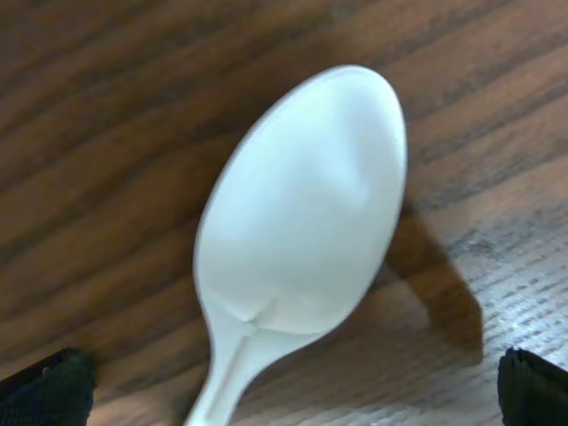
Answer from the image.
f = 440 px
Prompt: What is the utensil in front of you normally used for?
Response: It is normally used for scooping, stirring or eating food.

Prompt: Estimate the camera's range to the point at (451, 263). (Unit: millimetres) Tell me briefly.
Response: 97 mm, roughly.

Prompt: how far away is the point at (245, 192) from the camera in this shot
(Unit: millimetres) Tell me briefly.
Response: 89 mm, roughly.

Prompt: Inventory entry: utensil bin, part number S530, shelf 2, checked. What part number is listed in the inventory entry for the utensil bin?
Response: S530

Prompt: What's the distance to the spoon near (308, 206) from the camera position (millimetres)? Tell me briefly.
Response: Looks like 90 mm.

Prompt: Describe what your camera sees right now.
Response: A white spoon is in view over a brown surface with a striped wood grain, with its handle running out of the bottom of the picture. A dark shadow falls on the surface to the right of the spoon. Dark tips, probably those of your gripper, show at the lower left and lower right edges.

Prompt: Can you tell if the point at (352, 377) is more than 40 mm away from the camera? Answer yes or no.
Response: yes

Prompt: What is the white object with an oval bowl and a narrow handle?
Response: It is a white spoon.

